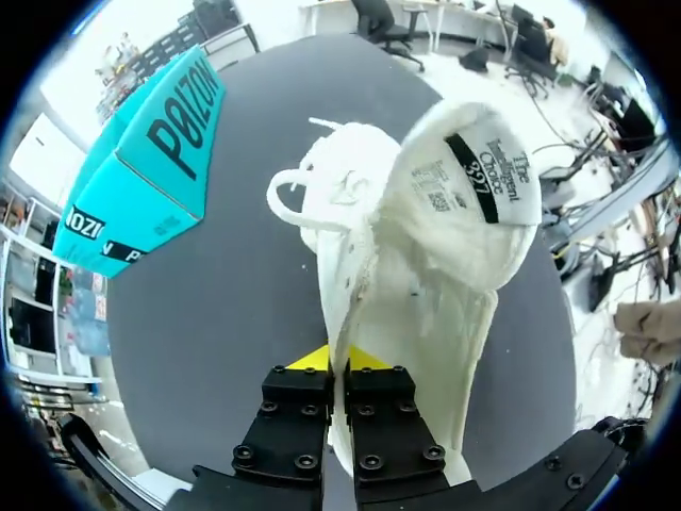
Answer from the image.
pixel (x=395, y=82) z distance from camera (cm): 29.7
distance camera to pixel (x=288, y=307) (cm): 20.7
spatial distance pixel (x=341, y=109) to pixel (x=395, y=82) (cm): 13.1
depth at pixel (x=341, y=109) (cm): 28.2
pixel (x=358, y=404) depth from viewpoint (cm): 7.4
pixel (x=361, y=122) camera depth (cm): 26.6
